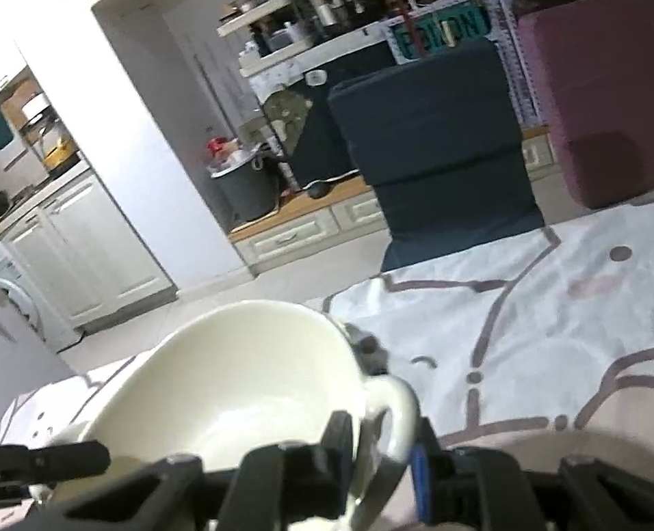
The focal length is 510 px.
**Question:** Locate a cream bowl and estimate the distance from the camera (m).
**Answer:** (243,384), 0.2 m

**Question:** Between the spot at pixel (382,165) and the spot at pixel (107,3), which is further from where the shot was taken?
**Answer:** the spot at pixel (107,3)

